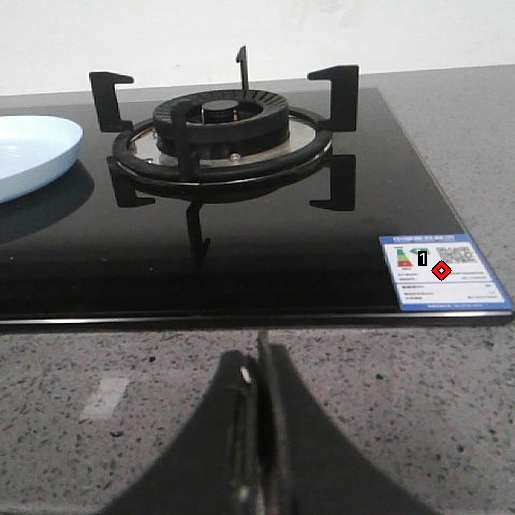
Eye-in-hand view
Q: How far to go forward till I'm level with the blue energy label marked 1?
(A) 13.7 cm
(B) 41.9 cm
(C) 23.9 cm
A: (A)
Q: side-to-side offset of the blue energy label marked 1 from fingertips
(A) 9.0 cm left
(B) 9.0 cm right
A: (B)
